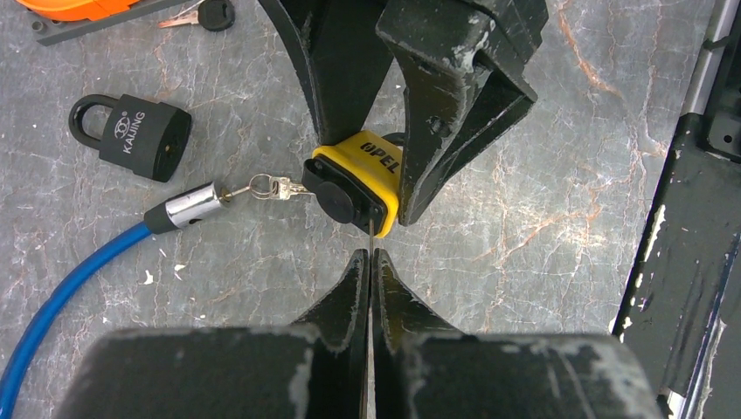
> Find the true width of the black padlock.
52mm.
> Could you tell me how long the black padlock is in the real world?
91mm.
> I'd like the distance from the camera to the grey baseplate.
297mm.
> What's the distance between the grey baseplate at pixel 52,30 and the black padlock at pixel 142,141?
130mm.
